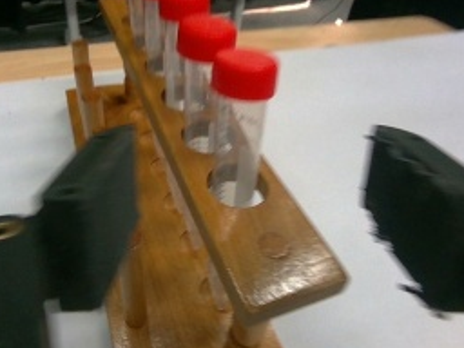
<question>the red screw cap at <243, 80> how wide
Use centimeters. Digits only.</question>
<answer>1.8</answer>
